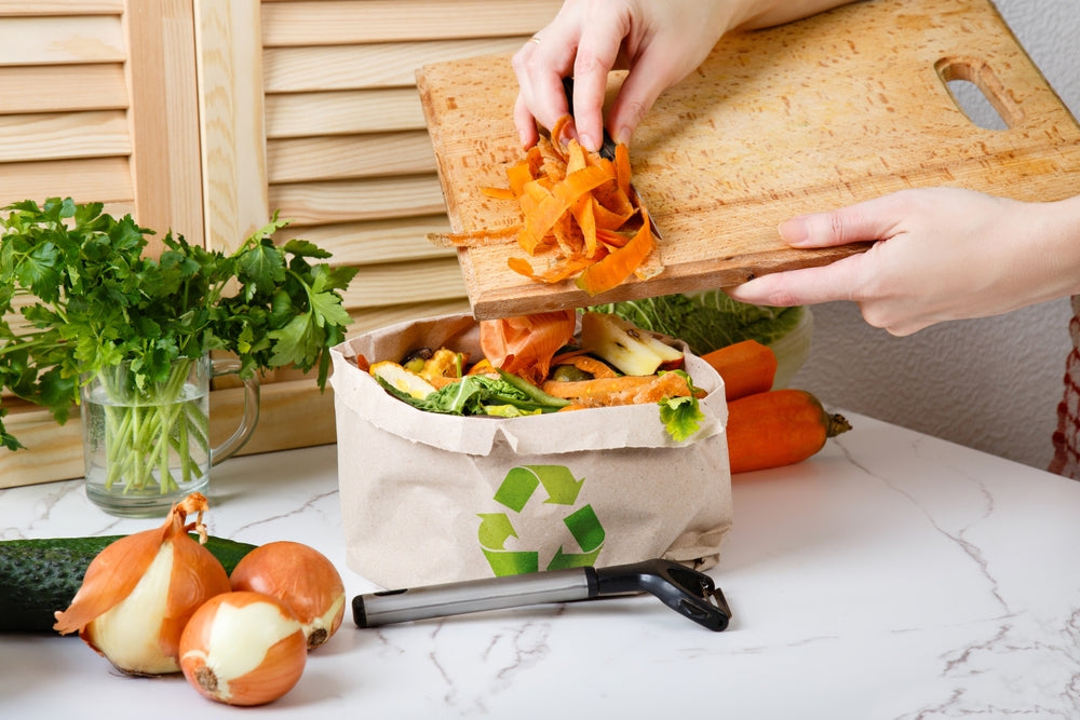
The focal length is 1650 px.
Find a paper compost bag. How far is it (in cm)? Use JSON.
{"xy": [518, 477], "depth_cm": 82.2}
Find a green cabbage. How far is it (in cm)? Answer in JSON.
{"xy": [706, 318], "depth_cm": 115.7}
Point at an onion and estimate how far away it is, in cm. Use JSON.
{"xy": [146, 594], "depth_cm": 75.7}
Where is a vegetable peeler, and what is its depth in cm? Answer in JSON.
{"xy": [550, 588], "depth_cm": 82.4}
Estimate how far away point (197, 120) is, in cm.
100.4
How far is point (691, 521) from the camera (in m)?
0.87
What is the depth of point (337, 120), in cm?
104.8
